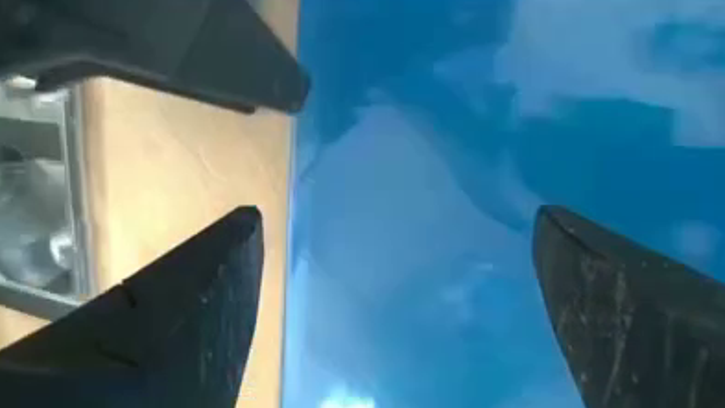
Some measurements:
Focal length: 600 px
[request] How far are the tips of the gripper jaws from the blue case at 556,61 in cm? Answer in JSON.
[reply] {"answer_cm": 7.5}
